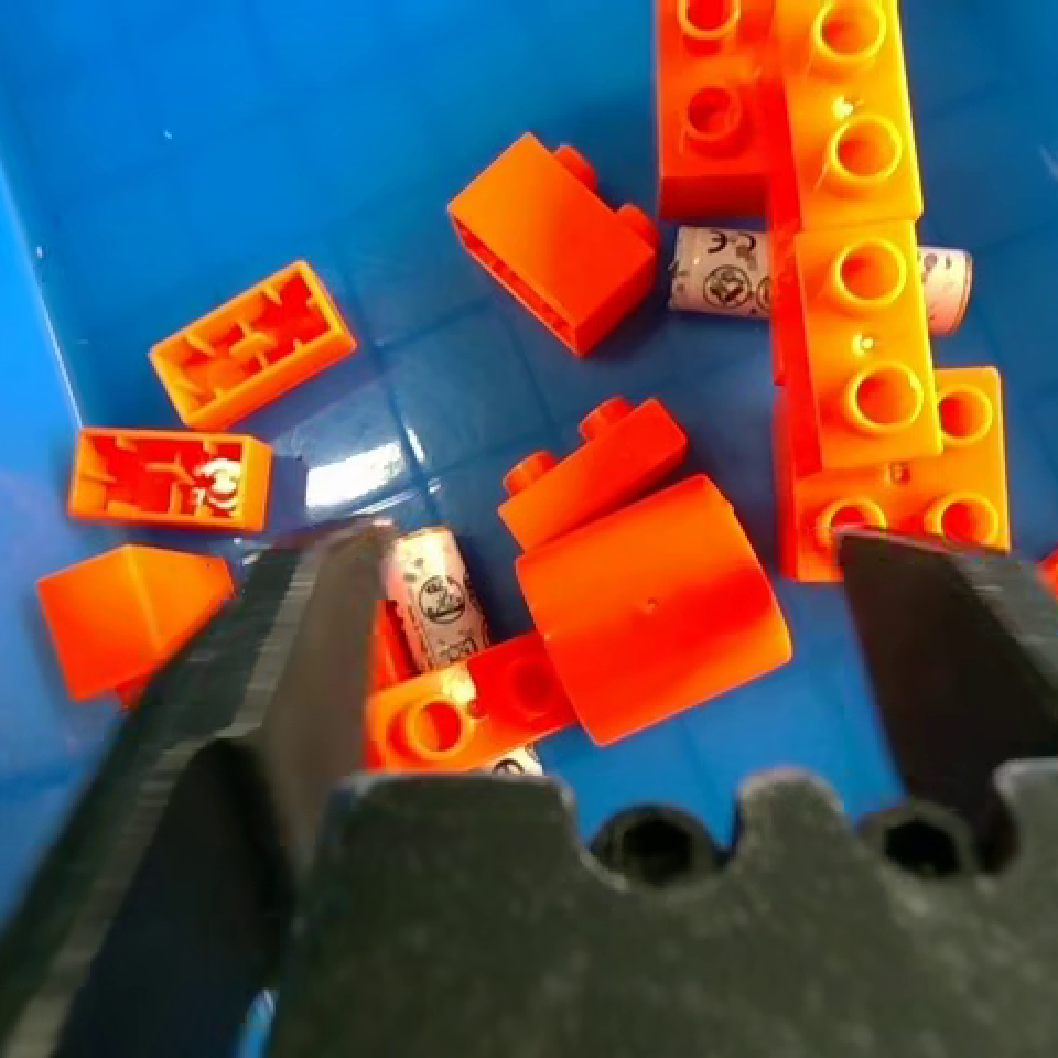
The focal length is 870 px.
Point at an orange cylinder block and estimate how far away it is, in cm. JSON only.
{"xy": [653, 605], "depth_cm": 11.1}
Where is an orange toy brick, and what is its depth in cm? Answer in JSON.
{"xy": [574, 258], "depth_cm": 13.6}
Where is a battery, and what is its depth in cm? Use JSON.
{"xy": [721, 276], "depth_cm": 13.6}
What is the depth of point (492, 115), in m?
0.156
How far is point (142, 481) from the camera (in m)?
0.141
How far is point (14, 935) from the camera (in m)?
0.052
